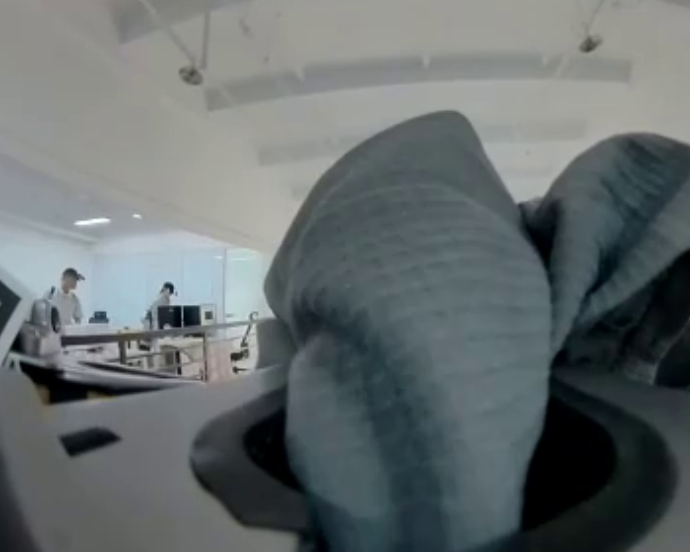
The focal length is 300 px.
please estimate depth for the spot at column 387, row 26 2.18 meters.
Please tell me the depth of the spot at column 367, row 50 as seen from the camera. 2.55 meters.
What's the straight distance from the spot at column 192, row 125 over to the spot at column 387, row 26? 2.68 meters.
